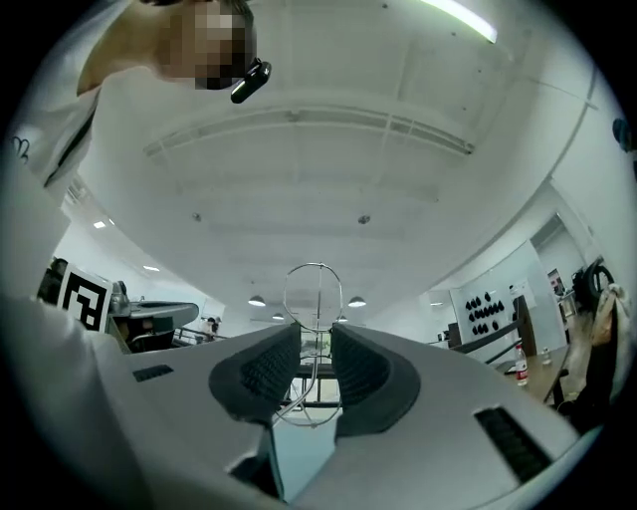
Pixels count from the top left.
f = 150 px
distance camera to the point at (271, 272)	500.7 centimetres
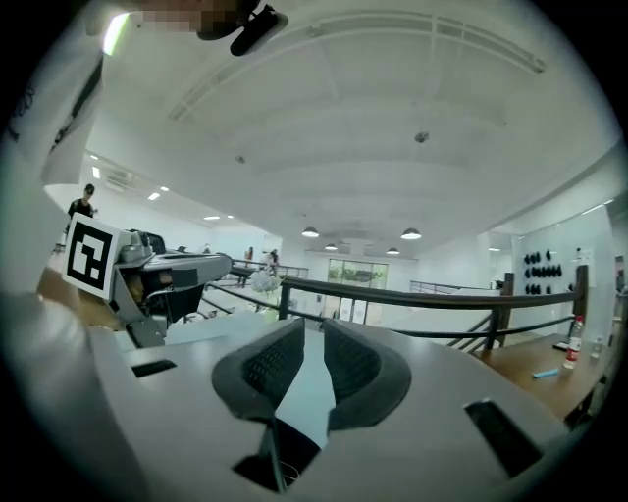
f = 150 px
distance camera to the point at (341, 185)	391.3 centimetres
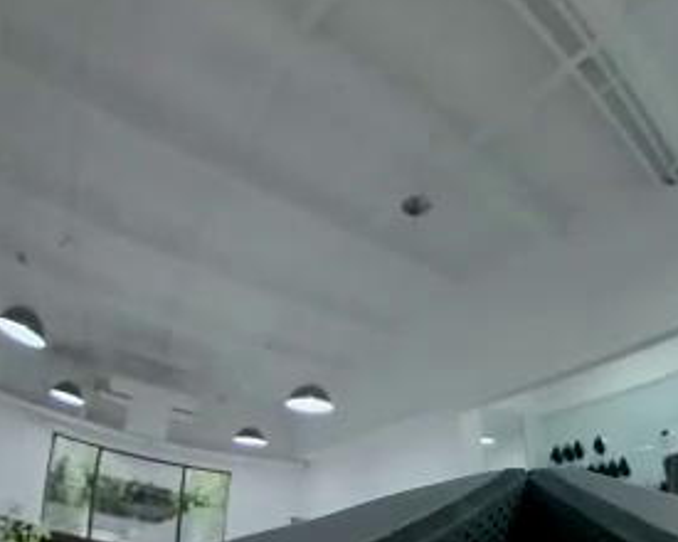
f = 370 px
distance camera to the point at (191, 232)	398.9 centimetres
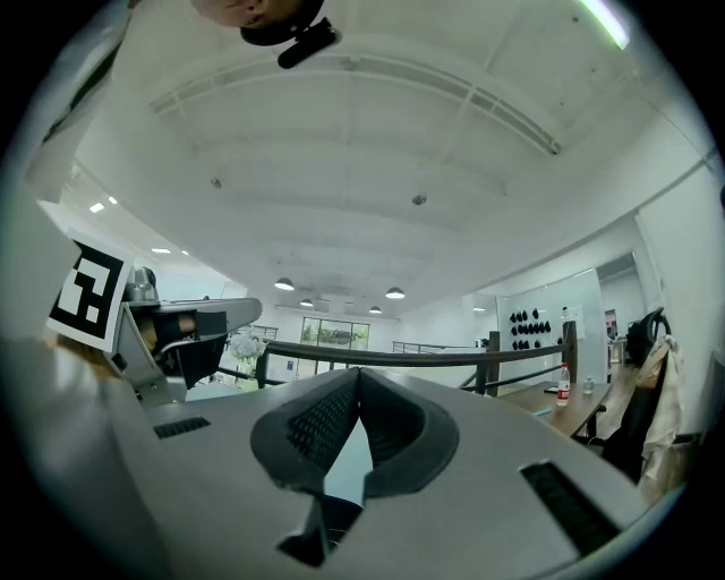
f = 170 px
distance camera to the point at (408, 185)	258.7 centimetres
